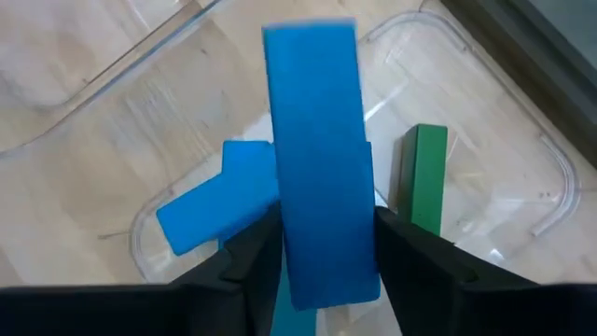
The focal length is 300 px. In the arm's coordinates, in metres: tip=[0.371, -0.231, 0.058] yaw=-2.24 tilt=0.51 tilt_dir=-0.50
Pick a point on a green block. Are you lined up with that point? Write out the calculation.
Green block: at (424, 177)
Where the gripper would land: (329, 221)
Error right in the image ≈ 0.045 m
Error up in the image ≈ 0.019 m
Image right, in the arm's axes = (cos(yaw), sin(yaw)) = (cos(-2.24), sin(-2.24)) = (-0.620, -0.784)
Image up, in the arm's axes = (-sin(yaw), cos(yaw)) = (0.784, -0.620)
Move = error right × image right + error up × image up = 0.045 × (-0.620, -0.784) + 0.019 × (0.784, -0.620) = (-0.013, -0.047) m
Goal = tip + move = (0.371, -0.231) + (-0.013, -0.047) = (0.358, -0.278) m
Length of the move = √((-0.013)² + (-0.047)²) = 0.049 m
Lined up (within 0.02 m)? 0.049 ≥ 0.02, so no
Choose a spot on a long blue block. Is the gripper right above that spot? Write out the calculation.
Long blue block: at (317, 159)
Where the gripper would land: (329, 221)
Error right in the image ≈ -0.004 m
Error up in the image ≈ 0.020 m
Image right, in the arm's axes = (cos(yaw), sin(yaw)) = (cos(-2.24), sin(-2.24)) = (-0.620, -0.784)
Image up, in the arm's axes = (-sin(yaw), cos(yaw)) = (0.784, -0.620)
Move = error right × image right + error up × image up = -0.004 × (-0.620, -0.784) + 0.020 × (0.784, -0.620) = (0.018, -0.009) m
Goal = tip + move = (0.371, -0.231) + (0.018, -0.009) = (0.389, -0.240) m
Length of the move = √(0.018² + (-0.009)²) = 0.02012 m
Lined up (within 0.02 m)? 0.02012 ≥ 0.02, so no
